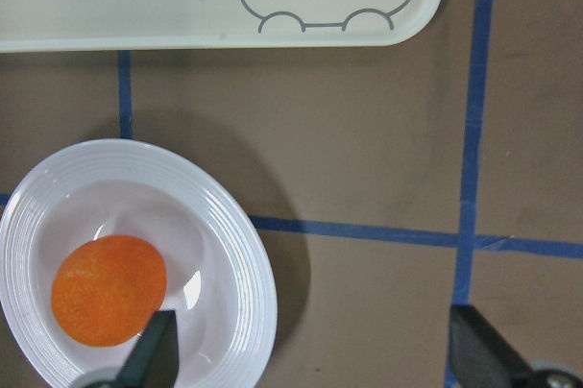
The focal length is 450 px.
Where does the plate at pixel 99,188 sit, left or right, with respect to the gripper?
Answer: Left
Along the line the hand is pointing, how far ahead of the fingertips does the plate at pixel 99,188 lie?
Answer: 0.163 m
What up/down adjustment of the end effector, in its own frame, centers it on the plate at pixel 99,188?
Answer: 0.017 m up
